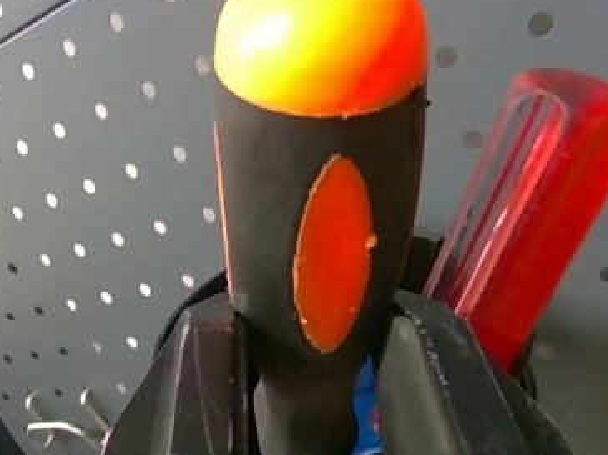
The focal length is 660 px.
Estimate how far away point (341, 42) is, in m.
0.066
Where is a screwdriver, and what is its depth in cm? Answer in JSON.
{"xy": [565, 136], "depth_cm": 10.1}
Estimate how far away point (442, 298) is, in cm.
12.8
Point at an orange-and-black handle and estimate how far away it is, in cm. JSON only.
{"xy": [323, 30], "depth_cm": 6.6}
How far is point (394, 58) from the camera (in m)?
0.067
